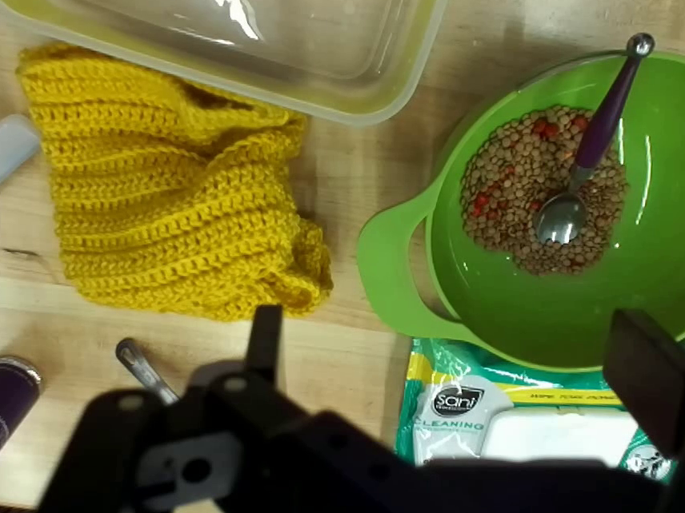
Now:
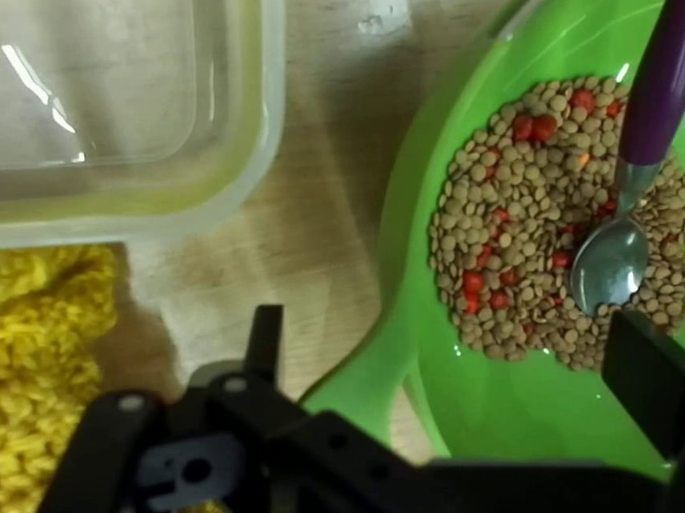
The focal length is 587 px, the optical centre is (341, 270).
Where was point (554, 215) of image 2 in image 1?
[540, 179]
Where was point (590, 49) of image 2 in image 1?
[591, 96]
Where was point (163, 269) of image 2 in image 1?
[325, 136]
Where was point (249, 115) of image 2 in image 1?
[399, 76]
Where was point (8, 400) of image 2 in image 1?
[257, 170]
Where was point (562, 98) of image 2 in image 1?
[567, 117]
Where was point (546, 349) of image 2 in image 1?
[509, 251]
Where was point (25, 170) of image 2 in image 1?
[279, 63]
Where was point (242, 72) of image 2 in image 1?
[402, 47]
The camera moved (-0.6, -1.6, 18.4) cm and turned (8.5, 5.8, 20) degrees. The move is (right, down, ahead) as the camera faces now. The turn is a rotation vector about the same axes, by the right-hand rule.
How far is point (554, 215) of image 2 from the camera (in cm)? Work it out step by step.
Match in image 1: (540, 179)
Lens distortion: small
Corrected for the turn = (540, 179) rotated by (-8.5, -5.8, -20) degrees = (448, 217)
Disparity in x = 448 - 554 = -106 px
Pixels from centre = 448 - 341 = 107 px
Depth = (focal length · move right - pixels from centre · move ahead) / disparity = (587 · (-0.6) - 107 · 18.4) / (-106) = (-352.2 - 1968.8) / (-106) = -2321 / (-106) = 21.9 cm
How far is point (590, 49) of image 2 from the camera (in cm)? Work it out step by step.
Match in image 1: (591, 96)
Lens distortion: small
Corrected for the turn = (591, 96) rotated by (-8.5, -5.8, -20) degrees = (462, 131)
Disparity in x = 462 - 590 = -128 px
Pixels from centre = 462 - 341 = 121 px
Depth = (focal length · move right - pixels from centre · move ahead) / disparity = (587 · (-0.6) - 121 · 18.4) / (-128) = (-352.2 - 2226.4) / (-128) = -2578.6 / (-128) = 20.1 cm
